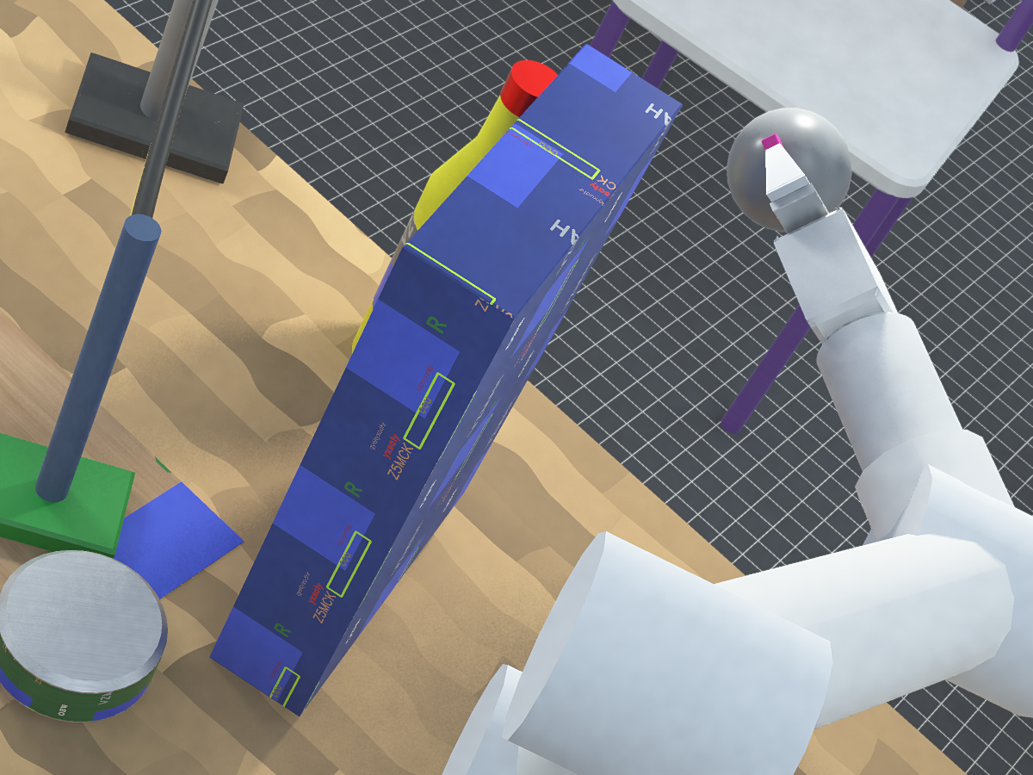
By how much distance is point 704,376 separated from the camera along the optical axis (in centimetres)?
279.9

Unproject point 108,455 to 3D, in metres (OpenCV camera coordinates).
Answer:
(-0.224, 0.037, 1.172)

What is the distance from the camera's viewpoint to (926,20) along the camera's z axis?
2.688m

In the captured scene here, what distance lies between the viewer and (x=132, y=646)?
105.2 cm

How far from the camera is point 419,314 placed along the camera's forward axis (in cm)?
91.6

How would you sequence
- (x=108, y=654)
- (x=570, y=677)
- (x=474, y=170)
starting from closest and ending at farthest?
(x=570, y=677) → (x=474, y=170) → (x=108, y=654)

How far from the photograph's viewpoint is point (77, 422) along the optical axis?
107.3cm

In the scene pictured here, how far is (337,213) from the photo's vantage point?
1.372 meters

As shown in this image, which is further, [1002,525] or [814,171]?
[814,171]

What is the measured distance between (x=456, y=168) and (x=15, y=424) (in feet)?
0.916

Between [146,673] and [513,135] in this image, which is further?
[146,673]

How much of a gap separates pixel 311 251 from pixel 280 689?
13.42 inches

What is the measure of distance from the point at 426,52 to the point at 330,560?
208.9 centimetres

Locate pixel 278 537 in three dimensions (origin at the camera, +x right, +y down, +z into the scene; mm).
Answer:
(-115, 73, 1034)

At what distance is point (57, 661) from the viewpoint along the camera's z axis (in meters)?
1.031

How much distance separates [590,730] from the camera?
0.770 meters

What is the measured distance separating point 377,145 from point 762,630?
2135 mm

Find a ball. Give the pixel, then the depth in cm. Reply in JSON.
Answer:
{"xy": [802, 146], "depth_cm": 111.9}
